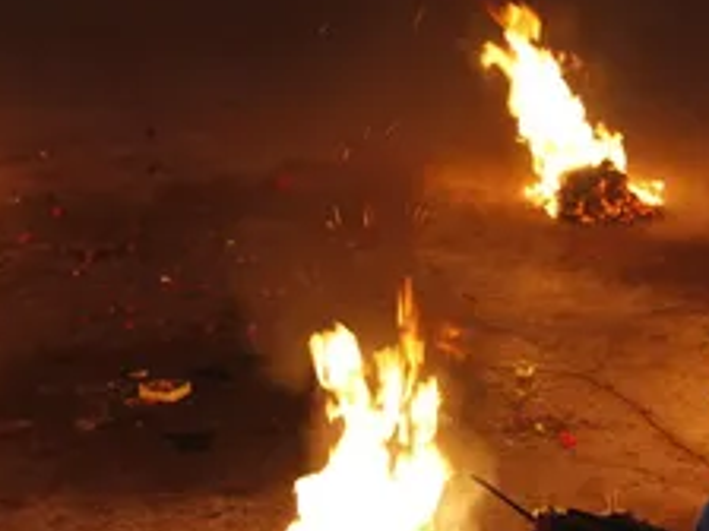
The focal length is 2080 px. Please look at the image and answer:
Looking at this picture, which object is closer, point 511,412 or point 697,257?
point 511,412

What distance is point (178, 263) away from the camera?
13.1m

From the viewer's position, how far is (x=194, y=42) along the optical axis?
60.5ft

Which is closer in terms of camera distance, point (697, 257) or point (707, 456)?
point (707, 456)

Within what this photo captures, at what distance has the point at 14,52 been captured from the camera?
18012 millimetres

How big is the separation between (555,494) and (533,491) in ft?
0.36

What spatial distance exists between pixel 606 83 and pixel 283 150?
11.1ft

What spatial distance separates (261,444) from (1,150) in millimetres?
5293

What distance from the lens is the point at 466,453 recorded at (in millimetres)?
10652

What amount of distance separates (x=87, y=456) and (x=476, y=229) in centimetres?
418

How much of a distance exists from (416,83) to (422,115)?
940 millimetres

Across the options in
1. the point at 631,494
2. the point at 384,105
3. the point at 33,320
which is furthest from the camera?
the point at 384,105

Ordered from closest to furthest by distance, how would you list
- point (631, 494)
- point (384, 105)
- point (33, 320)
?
1. point (631, 494)
2. point (33, 320)
3. point (384, 105)

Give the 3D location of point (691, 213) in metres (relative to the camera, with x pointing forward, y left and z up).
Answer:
(14.29, -2.26, 0.35)

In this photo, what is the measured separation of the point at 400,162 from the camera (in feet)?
50.0

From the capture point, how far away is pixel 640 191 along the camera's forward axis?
14533 millimetres

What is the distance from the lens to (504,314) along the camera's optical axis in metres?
12.5

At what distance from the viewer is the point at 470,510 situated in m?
10.1

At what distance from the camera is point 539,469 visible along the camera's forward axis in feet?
34.4

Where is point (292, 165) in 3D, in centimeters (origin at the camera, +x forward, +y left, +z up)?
(1512, 45, 72)

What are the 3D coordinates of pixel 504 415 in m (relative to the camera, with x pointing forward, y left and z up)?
(11.08, -0.79, -0.79)

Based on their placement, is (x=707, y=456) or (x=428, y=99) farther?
(x=428, y=99)

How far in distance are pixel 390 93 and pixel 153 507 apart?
764 centimetres
